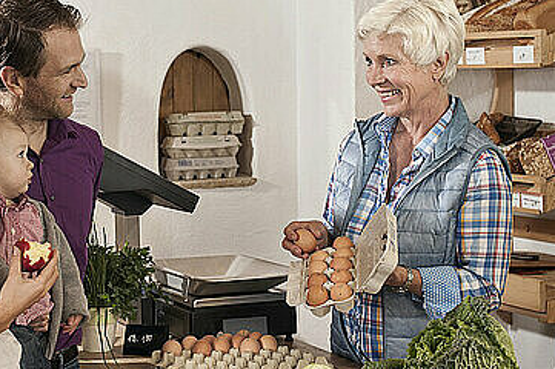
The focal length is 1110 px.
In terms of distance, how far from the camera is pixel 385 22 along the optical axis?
2.62 m

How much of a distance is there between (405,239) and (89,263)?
0.81 m

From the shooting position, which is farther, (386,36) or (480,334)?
(386,36)

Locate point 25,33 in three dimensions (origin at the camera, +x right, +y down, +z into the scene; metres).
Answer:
(-0.56, -0.34, 2.42)

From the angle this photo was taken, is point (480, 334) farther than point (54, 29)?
No

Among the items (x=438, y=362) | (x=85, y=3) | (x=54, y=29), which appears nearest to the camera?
(x=438, y=362)

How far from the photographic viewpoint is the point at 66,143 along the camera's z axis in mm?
2523

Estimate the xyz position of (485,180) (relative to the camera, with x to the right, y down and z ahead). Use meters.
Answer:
(0.47, -0.01, 2.55)

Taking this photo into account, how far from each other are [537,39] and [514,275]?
0.79 meters

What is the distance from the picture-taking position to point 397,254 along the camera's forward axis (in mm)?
2374

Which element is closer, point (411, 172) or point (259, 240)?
point (411, 172)

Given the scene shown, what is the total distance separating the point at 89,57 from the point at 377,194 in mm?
1887

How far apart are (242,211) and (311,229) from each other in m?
1.94

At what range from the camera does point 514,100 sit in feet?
14.3

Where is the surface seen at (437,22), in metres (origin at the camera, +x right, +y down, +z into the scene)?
(0.37, -0.38, 2.62)

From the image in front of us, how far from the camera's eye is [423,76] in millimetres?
2613

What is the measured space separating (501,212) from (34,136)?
1077mm

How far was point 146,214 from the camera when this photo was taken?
14.3 feet

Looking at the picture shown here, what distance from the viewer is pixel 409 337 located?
261cm

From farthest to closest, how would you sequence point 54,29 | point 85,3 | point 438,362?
point 85,3 → point 54,29 → point 438,362

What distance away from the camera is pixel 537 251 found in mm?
4250

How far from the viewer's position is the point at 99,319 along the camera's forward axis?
2730mm

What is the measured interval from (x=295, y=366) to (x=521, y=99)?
210 centimetres
